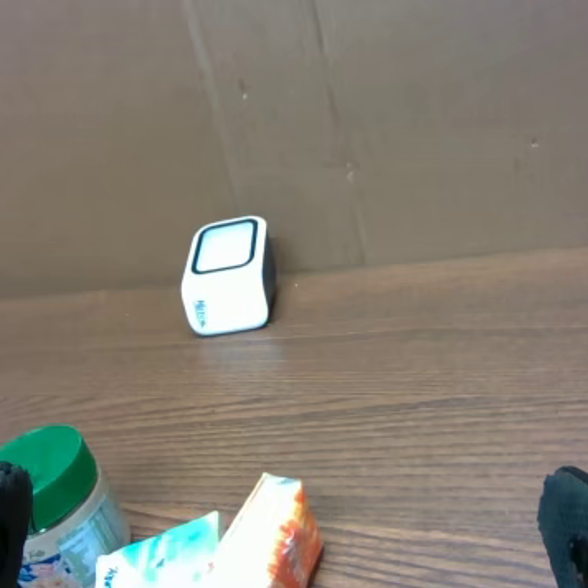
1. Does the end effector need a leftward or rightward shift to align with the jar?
left
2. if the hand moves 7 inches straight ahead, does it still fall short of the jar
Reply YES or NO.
NO
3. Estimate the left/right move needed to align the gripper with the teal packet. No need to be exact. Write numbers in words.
three inches to the left
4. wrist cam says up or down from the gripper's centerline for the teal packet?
down
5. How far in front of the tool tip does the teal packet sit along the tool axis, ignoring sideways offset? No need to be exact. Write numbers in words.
five inches
